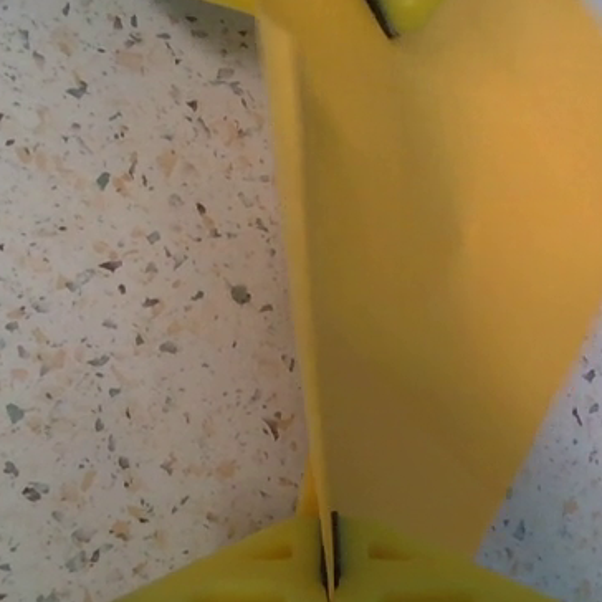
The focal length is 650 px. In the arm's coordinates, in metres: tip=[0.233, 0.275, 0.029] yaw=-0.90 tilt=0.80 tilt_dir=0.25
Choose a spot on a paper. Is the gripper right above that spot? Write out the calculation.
Paper: at (473, 166)
Spot straight below the gripper: (286, 543)
Offset right in the image ≈ 0.038 m
Offset up in the image ≈ 0.074 m
Image right, in the arm's axes = (cos(yaw), sin(yaw)) = (cos(-0.90), sin(-0.90)) = (0.622, -0.783)
Image up, in the arm's axes = (-sin(yaw), cos(yaw)) = (0.783, 0.622)
Move = offset right × image right + offset up × image up = 0.038 × (0.622, -0.783) + 0.074 × (0.783, 0.622) = (0.082, 0.016) m
Target = tip + move = (0.233, 0.275) + (0.082, 0.016) = (0.315, 0.291) m
Length of the move = √(0.082² + 0.016²) = 0.084 m
Lined up (within 0.02 m)? 0.084 ≥ 0.02, so no
